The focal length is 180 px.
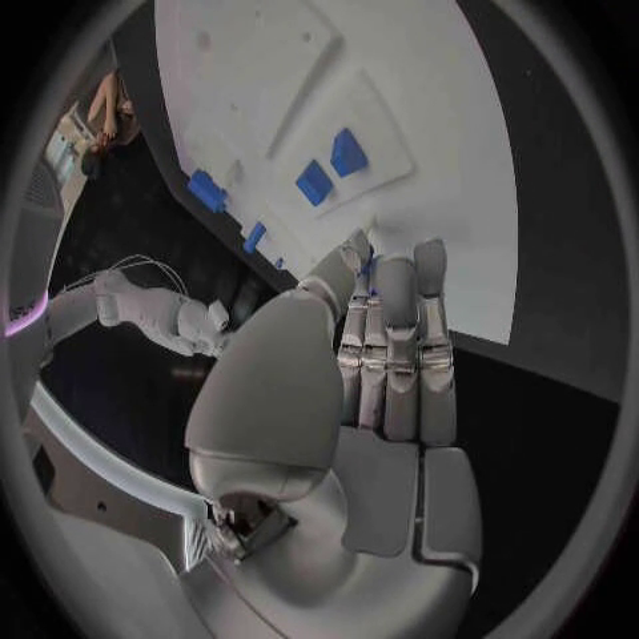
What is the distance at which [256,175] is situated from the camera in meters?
0.170

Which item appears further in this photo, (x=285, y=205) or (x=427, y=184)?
(x=285, y=205)

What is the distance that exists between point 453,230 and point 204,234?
87.9 cm

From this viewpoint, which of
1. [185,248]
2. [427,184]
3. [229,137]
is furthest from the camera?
[185,248]

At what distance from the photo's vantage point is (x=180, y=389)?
1.087 m

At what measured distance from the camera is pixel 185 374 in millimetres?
1092

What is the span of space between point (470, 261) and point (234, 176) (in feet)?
0.857

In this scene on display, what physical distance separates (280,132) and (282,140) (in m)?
0.011

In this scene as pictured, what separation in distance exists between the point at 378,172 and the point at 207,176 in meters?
0.262

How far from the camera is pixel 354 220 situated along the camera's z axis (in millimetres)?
148

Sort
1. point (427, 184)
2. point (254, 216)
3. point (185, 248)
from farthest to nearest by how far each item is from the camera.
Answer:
point (185, 248) > point (254, 216) > point (427, 184)

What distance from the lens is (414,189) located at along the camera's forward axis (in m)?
0.091

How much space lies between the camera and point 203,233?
2.194 ft

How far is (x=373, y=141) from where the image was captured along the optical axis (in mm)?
77

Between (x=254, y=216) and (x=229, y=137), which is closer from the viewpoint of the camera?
(x=229, y=137)

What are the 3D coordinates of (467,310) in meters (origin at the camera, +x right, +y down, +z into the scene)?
(0.140, -0.008, 0.139)

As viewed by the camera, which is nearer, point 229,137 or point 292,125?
point 292,125

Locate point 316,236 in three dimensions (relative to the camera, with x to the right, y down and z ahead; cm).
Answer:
(-0.7, -8.2, 20.9)

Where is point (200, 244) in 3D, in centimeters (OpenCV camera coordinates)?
(-54.9, -27.8, 68.3)

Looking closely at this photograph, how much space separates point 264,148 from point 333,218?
83 millimetres

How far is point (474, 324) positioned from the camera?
5.71 inches

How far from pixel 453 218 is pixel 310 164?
0.323 ft

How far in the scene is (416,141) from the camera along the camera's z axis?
68mm
